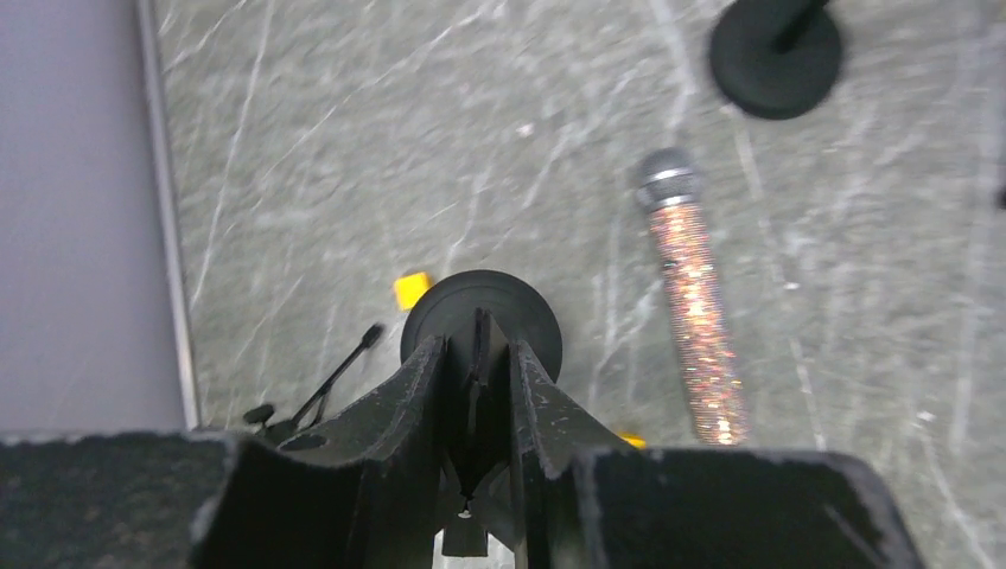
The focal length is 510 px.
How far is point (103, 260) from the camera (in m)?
0.42
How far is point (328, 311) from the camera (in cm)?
44.4
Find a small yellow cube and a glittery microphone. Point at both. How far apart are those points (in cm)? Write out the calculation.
Small yellow cube: pixel (409, 283), depth ≈ 41.6 cm
Glittery microphone: pixel (668, 180), depth ≈ 38.9 cm
Offset across the image ≈ 21.6 cm
Depth offset = 41.6 - 38.9 = 2.7 cm
Total distance = √(offset across the image² + depth offset²) = √(21.6² + 2.7²) = 21.8 cm
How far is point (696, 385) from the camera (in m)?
0.39
